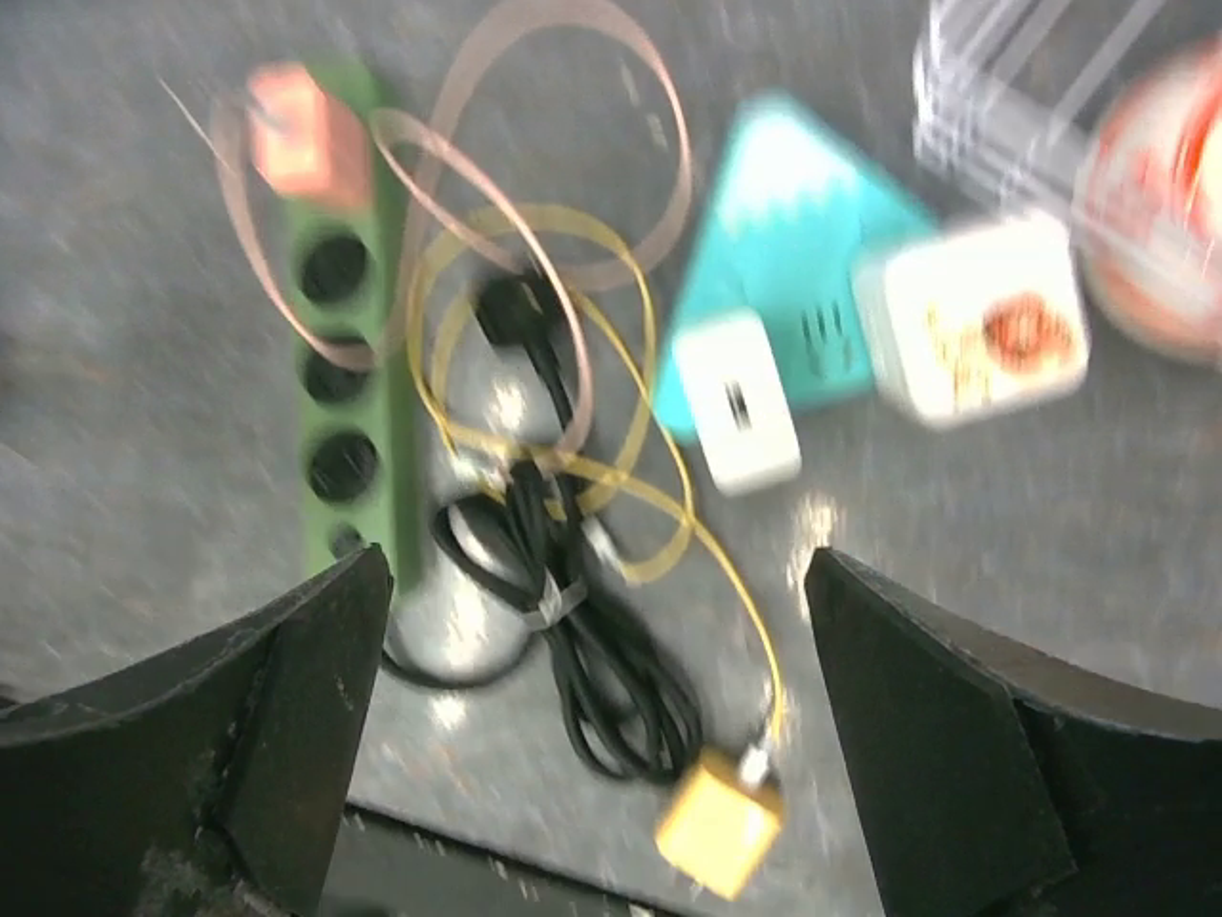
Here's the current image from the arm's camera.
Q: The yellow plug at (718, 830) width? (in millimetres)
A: roughly 44 millimetres
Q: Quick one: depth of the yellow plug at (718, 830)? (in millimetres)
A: The camera is 322 millimetres from the yellow plug at (718, 830).
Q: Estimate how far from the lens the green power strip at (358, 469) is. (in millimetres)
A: It's roughly 337 millimetres from the lens.
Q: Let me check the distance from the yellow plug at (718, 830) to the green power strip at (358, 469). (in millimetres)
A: It comes to 225 millimetres.
